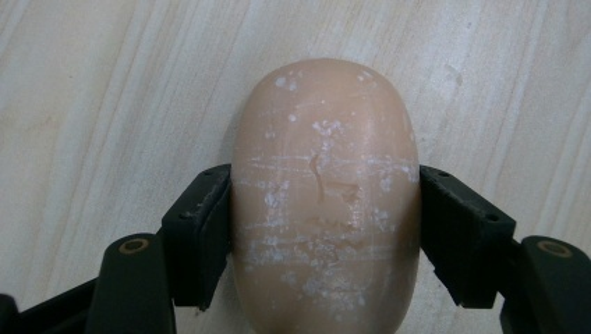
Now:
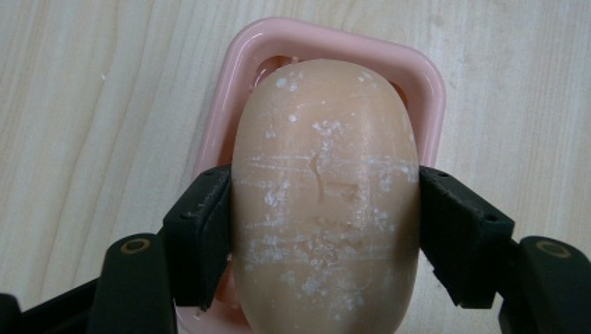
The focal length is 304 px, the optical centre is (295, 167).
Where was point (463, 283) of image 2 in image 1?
on the gripper
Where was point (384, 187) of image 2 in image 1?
moved
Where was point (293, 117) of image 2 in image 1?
moved
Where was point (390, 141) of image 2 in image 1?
moved
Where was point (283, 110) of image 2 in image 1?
moved
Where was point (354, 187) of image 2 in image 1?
moved
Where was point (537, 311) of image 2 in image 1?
on the gripper
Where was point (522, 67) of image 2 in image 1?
out of view
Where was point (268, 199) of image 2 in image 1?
moved
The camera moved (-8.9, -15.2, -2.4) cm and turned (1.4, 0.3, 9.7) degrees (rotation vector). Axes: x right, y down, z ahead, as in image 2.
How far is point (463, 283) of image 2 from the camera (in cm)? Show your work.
Match in image 1: it moves with the camera, so can't triangulate
Depth ≈ 7.0 cm
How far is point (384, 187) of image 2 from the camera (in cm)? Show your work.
Match in image 1: it moved, so can't triangulate
Depth ≈ 7.8 cm
